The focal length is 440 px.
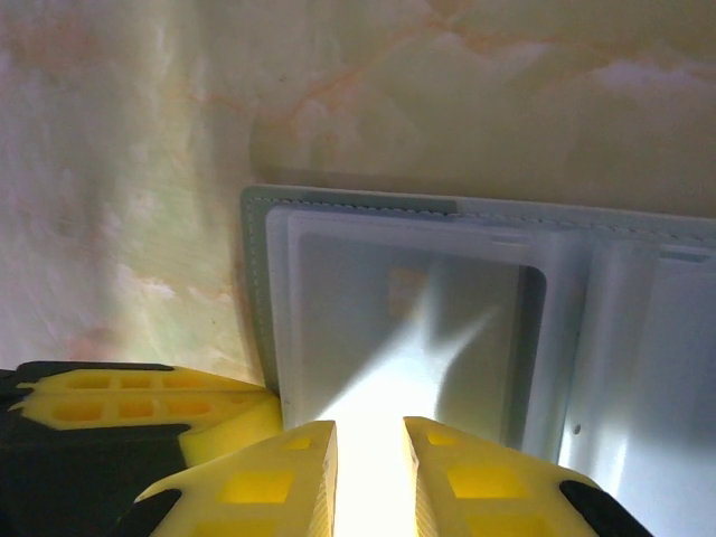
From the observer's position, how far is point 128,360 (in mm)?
184

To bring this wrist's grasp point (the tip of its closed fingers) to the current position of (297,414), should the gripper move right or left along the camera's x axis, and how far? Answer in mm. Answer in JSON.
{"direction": "left", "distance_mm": 21}

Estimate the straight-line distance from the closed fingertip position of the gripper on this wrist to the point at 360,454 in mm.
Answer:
30

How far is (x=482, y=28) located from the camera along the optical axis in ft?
0.264

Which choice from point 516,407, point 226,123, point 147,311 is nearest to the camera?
point 516,407

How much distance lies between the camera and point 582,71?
0.242 feet

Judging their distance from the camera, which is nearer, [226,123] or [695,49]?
[695,49]

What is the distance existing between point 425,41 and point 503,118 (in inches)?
0.88

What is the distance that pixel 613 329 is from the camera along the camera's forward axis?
7.6 centimetres

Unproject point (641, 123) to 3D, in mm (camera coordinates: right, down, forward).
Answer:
(46, -24, 71)

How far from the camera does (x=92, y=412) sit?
0.336 ft

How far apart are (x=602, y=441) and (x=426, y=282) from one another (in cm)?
4.5

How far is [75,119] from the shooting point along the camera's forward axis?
0.523 feet

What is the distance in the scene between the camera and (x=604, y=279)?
0.075 meters

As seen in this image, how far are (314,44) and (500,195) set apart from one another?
0.055 m

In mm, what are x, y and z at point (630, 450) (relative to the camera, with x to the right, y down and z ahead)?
(49, 33, 78)

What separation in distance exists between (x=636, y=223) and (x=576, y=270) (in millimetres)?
12

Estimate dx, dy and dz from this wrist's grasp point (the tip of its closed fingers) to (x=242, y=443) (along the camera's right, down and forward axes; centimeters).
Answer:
(-3.2, 0.8, 1.8)

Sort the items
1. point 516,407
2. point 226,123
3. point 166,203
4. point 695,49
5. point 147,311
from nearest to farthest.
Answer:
1. point 695,49
2. point 516,407
3. point 226,123
4. point 166,203
5. point 147,311

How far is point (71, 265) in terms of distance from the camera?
7.47 inches

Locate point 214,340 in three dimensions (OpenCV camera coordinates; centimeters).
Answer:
(-5.0, 2.4, 14.8)

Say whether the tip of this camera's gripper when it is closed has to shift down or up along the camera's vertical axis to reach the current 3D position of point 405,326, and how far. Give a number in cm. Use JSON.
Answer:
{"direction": "up", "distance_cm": 2.3}

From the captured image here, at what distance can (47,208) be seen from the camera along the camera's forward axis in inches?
7.41

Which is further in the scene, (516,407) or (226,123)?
(226,123)

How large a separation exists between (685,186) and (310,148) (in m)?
0.077

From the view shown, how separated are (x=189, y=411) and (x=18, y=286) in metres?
0.182

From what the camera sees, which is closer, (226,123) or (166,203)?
(226,123)
